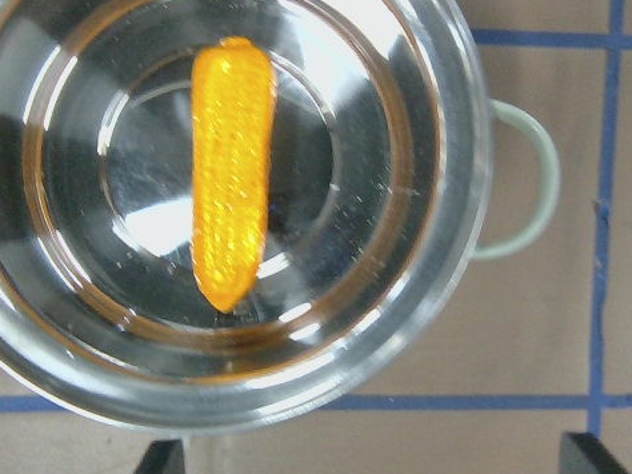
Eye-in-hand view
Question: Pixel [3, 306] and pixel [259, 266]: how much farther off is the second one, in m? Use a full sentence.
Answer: From the viewpoint, pixel [259, 266] is farther than pixel [3, 306] by approximately 0.052 meters.

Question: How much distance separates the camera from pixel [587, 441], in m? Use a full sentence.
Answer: Pixel [587, 441] is at a depth of 0.136 meters.

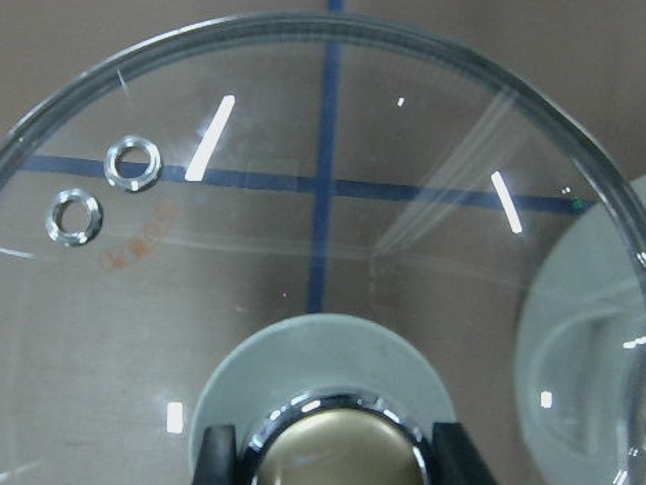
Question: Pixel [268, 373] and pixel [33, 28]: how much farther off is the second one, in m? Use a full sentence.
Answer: From the viewpoint, pixel [33, 28] is farther than pixel [268, 373] by approximately 0.227 meters.

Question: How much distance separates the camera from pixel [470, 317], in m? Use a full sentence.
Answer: Pixel [470, 317] is at a depth of 0.398 meters.

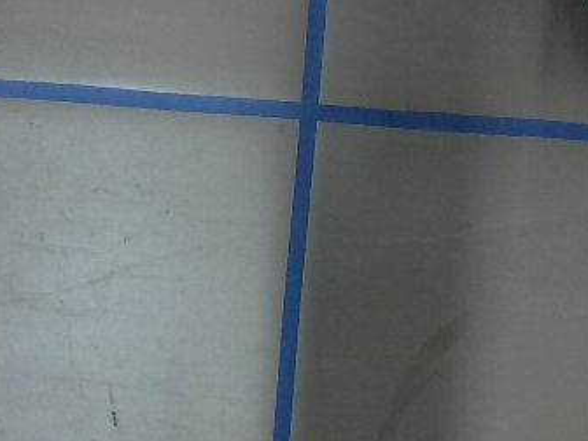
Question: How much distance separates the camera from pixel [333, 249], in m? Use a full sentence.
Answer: Pixel [333, 249] is at a depth of 0.476 meters.

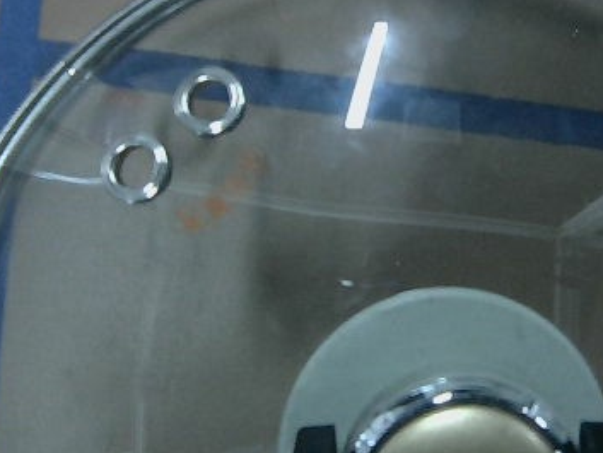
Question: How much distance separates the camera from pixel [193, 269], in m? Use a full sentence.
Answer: Pixel [193, 269] is at a depth of 0.225 meters.

